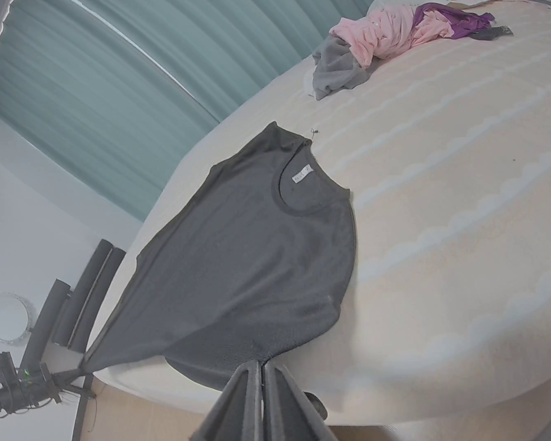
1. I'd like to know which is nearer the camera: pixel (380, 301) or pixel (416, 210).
pixel (380, 301)
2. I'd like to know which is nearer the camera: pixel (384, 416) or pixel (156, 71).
pixel (384, 416)
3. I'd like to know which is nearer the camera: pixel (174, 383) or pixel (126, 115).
pixel (174, 383)
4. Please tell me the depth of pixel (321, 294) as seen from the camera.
15.9 cm
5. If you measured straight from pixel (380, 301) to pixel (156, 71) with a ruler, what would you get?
194.7 cm
